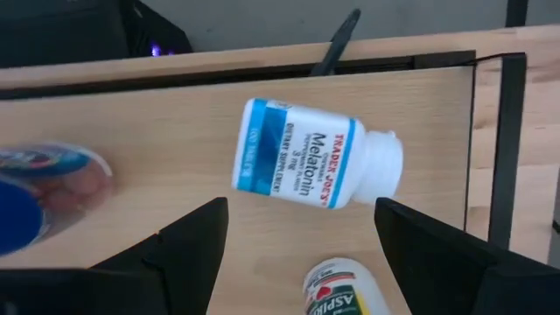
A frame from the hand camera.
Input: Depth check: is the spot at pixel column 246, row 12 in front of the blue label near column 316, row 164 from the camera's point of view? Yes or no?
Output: No
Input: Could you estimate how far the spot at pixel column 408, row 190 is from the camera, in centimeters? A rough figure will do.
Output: 18 centimeters
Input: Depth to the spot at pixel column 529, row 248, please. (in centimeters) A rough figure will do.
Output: 34 centimeters
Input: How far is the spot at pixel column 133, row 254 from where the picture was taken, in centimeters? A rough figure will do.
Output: 6 centimeters
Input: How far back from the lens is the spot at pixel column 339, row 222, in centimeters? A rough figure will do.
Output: 19 centimeters
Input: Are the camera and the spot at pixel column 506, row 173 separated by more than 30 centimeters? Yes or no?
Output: No
